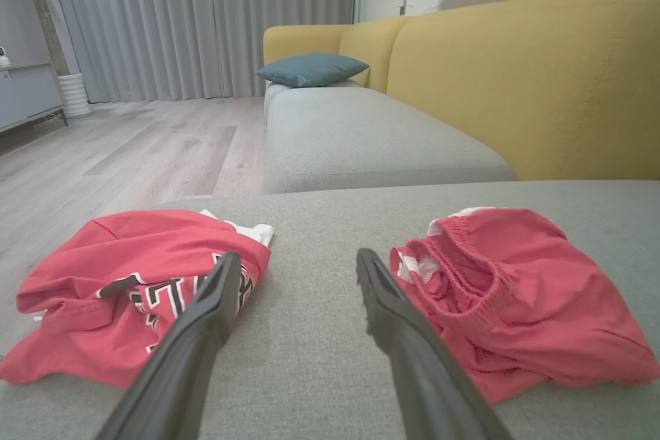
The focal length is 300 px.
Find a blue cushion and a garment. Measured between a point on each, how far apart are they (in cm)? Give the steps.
Blue cushion: at (317, 69), depth ≈ 156.7 cm
Garment: at (518, 300), depth ≈ 18.3 cm
Offset in the image plane ≈ 91.0 cm
Depth offset = 156.7 − 18.3 = 138.4 cm
Total distance = √(offset in the image plane² + depth offset²) = √(91.0² + 138.4²) = 165.6 cm
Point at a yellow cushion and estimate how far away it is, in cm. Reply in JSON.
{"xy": [550, 75], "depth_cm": 60.3}
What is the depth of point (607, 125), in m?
0.551
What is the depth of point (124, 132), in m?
2.241
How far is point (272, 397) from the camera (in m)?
0.199
